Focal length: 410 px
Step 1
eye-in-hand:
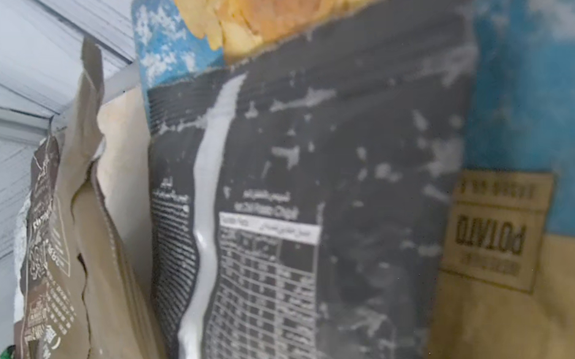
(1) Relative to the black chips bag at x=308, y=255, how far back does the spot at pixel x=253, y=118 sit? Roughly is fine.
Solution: Approximately 23 mm
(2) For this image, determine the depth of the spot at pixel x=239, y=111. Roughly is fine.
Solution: Approximately 117 mm
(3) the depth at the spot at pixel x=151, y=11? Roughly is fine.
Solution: Approximately 177 mm
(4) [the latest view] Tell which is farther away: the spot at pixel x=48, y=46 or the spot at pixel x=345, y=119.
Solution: The spot at pixel x=48, y=46
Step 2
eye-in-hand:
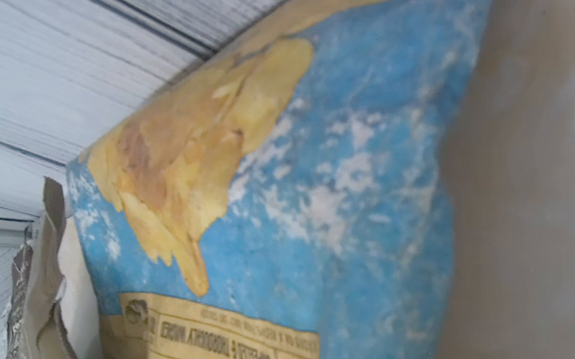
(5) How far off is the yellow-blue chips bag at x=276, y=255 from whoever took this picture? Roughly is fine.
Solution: Approximately 94 mm
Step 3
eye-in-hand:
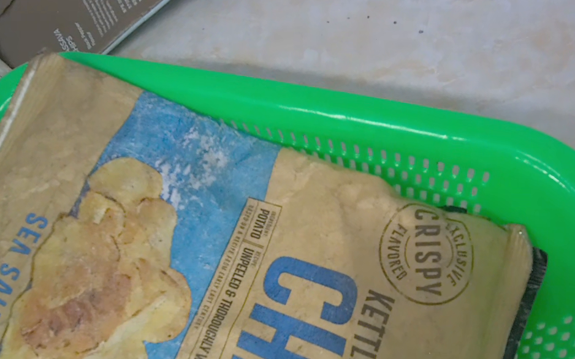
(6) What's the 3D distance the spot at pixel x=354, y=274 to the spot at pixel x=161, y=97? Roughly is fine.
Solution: Approximately 142 mm
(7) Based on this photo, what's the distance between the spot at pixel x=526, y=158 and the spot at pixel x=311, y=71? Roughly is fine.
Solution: Approximately 205 mm
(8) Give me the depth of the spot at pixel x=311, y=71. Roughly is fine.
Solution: Approximately 346 mm
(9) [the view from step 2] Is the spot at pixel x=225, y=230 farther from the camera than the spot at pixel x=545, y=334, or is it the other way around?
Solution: The spot at pixel x=225, y=230
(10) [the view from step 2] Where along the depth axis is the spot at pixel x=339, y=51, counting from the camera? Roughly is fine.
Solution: Approximately 89 mm
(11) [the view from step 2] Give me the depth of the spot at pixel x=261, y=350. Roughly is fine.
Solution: Approximately 110 mm
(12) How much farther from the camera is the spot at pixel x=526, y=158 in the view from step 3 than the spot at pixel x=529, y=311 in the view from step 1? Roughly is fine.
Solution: 99 mm
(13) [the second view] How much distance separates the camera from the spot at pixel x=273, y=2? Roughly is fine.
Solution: Approximately 172 mm
